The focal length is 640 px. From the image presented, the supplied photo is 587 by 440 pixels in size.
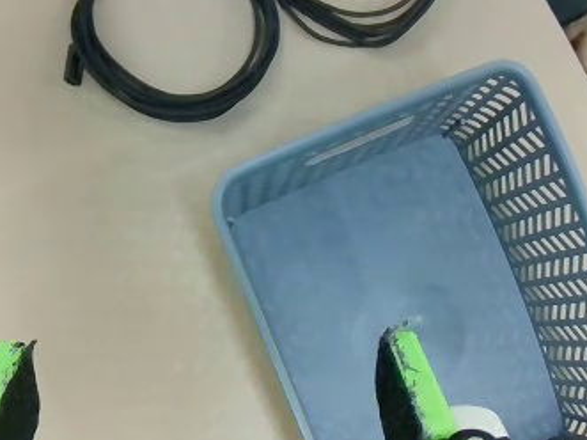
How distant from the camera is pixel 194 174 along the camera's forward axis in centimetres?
48.0

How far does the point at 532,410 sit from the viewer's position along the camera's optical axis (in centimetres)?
49.1

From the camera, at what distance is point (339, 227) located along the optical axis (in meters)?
0.49

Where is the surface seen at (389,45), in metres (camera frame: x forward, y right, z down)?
(0.519, 0.082, -0.143)

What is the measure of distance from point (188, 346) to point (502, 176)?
0.867 feet

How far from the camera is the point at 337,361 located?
476 millimetres

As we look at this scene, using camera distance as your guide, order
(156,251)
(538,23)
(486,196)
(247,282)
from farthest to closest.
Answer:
(538,23), (486,196), (156,251), (247,282)

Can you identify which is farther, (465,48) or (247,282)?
(465,48)

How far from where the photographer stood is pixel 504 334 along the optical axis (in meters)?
0.50

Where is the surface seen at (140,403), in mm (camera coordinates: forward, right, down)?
(454, -109, 137)

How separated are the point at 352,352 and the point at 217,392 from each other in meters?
0.10

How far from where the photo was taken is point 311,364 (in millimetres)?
473

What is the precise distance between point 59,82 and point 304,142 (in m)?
0.23

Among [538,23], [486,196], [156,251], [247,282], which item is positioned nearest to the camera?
[247,282]

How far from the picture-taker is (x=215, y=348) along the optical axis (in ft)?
1.53

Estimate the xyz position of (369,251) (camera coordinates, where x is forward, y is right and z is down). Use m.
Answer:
(0.489, 0.058, 0.024)

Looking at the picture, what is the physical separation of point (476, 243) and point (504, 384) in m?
0.12

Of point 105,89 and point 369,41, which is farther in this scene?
point 369,41

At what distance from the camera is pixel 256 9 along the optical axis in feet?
1.64

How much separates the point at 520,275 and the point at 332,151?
7.79 inches

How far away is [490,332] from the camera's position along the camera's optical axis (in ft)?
1.62

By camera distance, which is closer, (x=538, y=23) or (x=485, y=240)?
(x=485, y=240)

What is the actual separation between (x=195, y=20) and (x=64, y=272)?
225mm
